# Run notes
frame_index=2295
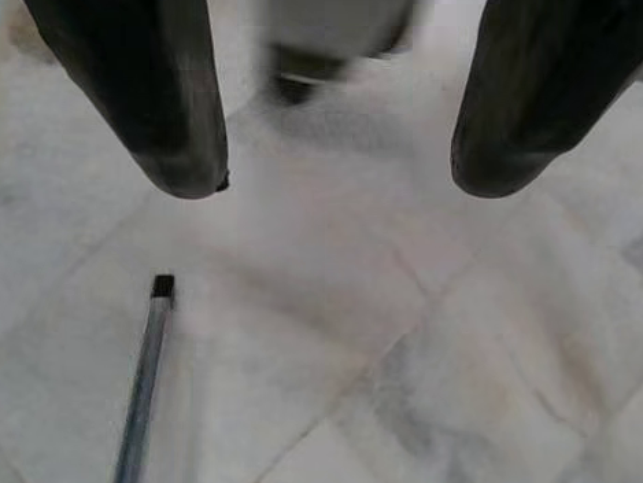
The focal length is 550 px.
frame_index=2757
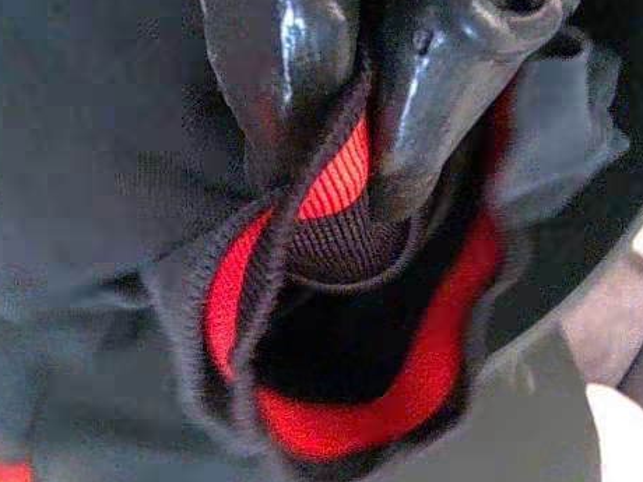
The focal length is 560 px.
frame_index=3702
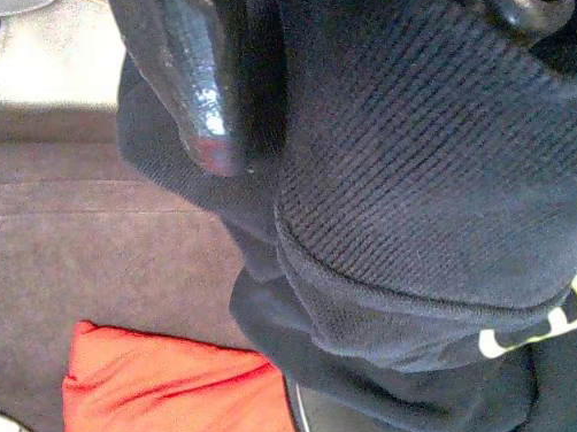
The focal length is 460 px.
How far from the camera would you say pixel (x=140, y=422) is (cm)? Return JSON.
{"estimate_cm": 55.4}
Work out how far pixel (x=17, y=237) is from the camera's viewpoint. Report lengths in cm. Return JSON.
{"estimate_cm": 50.8}
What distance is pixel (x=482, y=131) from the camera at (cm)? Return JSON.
{"estimate_cm": 6.2}
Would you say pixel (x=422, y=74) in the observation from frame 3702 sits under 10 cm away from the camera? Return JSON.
{"estimate": true}
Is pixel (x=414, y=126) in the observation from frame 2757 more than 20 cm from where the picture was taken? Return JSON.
{"estimate": false}
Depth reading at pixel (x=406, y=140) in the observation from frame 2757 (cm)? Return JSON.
{"estimate_cm": 6.6}
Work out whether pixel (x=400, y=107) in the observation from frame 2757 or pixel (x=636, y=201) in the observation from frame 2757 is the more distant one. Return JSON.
{"estimate": "pixel (x=636, y=201) in the observation from frame 2757"}
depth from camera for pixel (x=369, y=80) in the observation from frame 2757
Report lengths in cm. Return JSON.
{"estimate_cm": 6.1}
